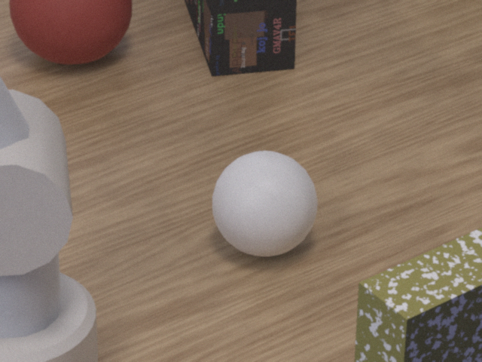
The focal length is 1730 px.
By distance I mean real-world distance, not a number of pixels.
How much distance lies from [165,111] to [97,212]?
0.381 ft

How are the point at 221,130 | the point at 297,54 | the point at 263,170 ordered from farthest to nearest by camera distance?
the point at 297,54, the point at 221,130, the point at 263,170

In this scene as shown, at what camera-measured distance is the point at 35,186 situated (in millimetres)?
765

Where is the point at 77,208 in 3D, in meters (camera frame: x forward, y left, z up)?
(0.976, 0.093, -0.016)

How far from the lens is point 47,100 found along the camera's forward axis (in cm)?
107.6

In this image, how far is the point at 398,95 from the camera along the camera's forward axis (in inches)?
42.68

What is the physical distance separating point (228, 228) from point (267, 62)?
0.216 m

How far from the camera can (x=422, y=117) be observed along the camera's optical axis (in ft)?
3.484

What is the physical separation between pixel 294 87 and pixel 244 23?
51 millimetres

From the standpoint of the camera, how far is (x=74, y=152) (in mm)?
1025

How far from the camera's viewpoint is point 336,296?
90.8 cm

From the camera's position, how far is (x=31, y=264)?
788mm

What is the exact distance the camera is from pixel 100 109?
1.067 m

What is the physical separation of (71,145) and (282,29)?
0.523 feet

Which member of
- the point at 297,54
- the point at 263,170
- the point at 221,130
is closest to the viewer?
the point at 263,170

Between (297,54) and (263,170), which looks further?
(297,54)

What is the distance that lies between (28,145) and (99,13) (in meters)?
0.309

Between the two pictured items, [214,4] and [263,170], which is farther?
[214,4]

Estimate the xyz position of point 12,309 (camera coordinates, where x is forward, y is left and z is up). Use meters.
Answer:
(0.812, 0.108, -0.060)

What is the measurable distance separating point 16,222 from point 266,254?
0.617ft

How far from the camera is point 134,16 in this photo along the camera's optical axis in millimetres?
1170

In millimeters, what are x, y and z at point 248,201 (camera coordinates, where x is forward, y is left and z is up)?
(903, -4, -11)

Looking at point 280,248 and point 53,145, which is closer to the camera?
point 53,145
